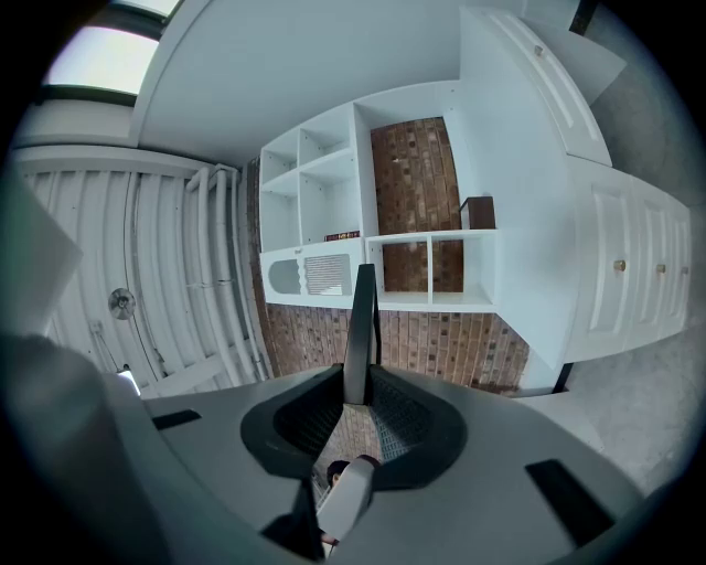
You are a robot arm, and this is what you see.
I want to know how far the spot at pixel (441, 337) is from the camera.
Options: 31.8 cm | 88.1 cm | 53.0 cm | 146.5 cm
88.1 cm
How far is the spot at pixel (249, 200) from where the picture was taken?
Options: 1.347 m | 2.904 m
1.347 m
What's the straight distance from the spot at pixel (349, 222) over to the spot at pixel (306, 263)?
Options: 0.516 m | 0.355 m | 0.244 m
0.355 m
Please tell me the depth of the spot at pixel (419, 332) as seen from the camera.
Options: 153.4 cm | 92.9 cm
92.9 cm
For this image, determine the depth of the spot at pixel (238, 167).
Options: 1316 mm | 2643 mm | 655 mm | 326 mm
1316 mm
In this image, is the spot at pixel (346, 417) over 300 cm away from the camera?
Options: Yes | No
No
